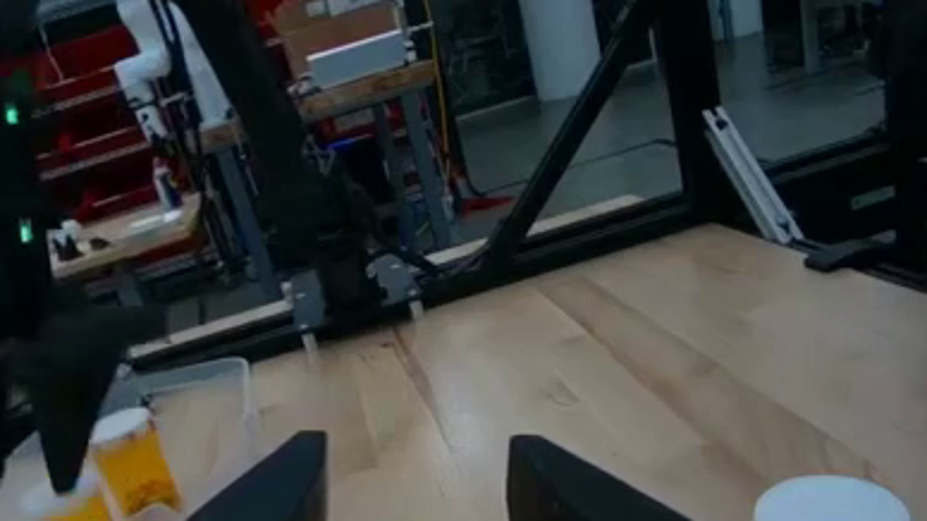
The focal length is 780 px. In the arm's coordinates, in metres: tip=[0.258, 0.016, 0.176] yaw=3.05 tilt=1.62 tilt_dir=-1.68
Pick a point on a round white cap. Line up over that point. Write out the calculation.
Round white cap: pixel (125, 421)
Spot straight below the gripper: below the image
Offset right in the image ≈ -0.201 m
Offset up in the image ≈ 0.371 m
Image right, in the arm's axes = (cos(yaw), sin(yaw)) = (cos(3.05), sin(3.05)) = (-0.996, 0.091)
Image up, in the arm's axes = (-sin(yaw), cos(yaw)) = (-0.091, -0.996)
Move = offset right × image right + offset up × image up = -0.201 × (-0.996, 0.091) + 0.371 × (-0.091, -0.996) = (0.166, -0.388) m
Target = tip + move = (0.258, 0.016) + (0.166, -0.388) = (0.424, -0.372) m
Length of the move = √(0.166² + (-0.388)²) = 0.422 m
Lined up before moving (within 0.02 m)? 0.422 ≥ 0.02, so no
